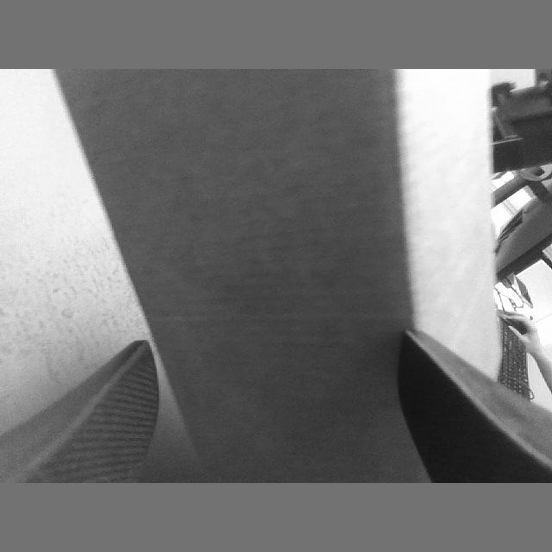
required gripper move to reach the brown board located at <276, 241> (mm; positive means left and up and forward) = [+0, +33, +12]
